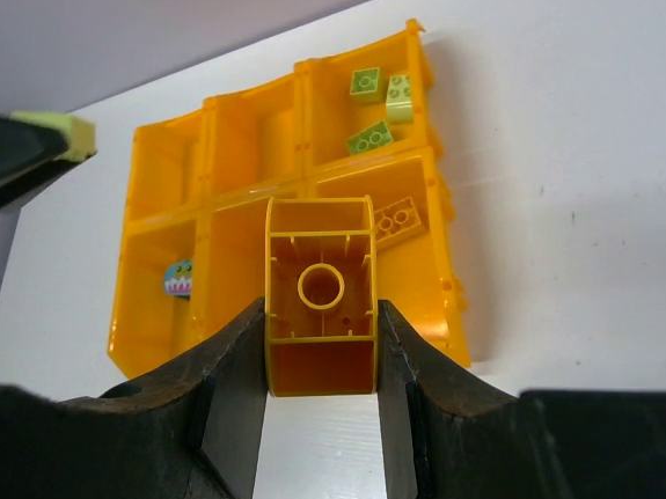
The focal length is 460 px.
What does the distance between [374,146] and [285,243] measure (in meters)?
0.353

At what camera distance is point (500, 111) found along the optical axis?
0.445m

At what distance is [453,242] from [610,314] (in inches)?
5.59

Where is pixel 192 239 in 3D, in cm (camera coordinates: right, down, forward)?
(-16.0, -1.2, 52.2)

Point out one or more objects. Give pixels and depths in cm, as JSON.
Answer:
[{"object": "yellow-orange lego", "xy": [321, 295], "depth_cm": 14.2}]

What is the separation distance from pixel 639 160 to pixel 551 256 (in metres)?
0.109

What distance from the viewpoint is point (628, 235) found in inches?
14.32

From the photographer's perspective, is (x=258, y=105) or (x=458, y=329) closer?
(x=458, y=329)

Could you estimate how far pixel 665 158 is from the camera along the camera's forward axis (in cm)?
36.8

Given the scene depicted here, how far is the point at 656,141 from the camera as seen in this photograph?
14.77 inches

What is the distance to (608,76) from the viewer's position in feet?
1.341

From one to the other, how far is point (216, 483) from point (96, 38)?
0.730 meters

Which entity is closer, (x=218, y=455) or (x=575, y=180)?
(x=218, y=455)

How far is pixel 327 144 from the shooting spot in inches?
18.45

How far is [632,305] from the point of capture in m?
0.347

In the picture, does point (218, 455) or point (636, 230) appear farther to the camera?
point (636, 230)

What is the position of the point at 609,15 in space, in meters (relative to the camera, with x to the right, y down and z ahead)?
(0.263, -0.223, 0.426)

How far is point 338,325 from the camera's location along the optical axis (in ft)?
0.448
